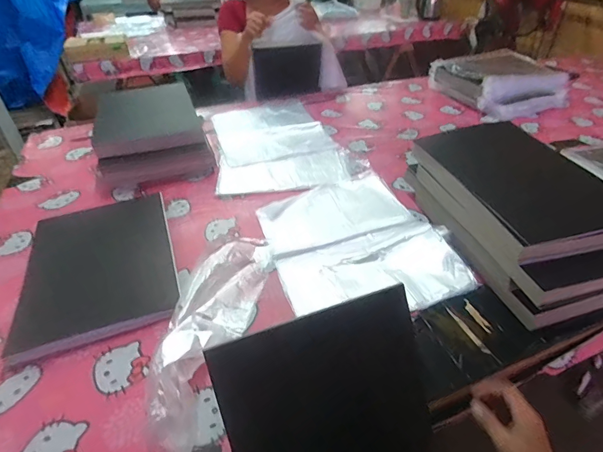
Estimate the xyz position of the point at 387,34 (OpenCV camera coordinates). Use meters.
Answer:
(0.536, -1.184, 2.343)

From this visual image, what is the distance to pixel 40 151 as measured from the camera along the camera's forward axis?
120.9 cm

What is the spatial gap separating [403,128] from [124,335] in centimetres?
99.9

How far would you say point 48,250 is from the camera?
802mm

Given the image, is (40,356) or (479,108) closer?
(40,356)

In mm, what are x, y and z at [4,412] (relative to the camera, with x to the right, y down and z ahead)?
(-401, 254, 557)

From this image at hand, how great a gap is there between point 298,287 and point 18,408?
1.396 ft

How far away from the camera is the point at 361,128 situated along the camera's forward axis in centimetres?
125.3

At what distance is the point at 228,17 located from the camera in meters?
1.609

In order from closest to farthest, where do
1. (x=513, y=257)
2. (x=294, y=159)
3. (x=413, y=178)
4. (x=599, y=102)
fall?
1. (x=513, y=257)
2. (x=413, y=178)
3. (x=294, y=159)
4. (x=599, y=102)

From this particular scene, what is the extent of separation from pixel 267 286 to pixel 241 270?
0.066m

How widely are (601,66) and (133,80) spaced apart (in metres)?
2.432

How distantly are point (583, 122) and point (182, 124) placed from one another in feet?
4.585

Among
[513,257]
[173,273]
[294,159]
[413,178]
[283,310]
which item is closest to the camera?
[513,257]

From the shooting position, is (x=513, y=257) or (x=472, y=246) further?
(x=472, y=246)

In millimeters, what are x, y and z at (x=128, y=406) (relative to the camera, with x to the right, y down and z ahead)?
(-234, 247, 544)

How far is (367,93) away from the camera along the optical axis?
1.525 m

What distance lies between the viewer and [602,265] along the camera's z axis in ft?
2.199

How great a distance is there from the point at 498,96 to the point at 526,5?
1.140 m

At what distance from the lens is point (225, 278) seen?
0.718m

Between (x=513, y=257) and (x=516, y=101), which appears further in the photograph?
(x=516, y=101)

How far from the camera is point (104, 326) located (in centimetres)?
65.6

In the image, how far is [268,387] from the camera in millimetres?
609
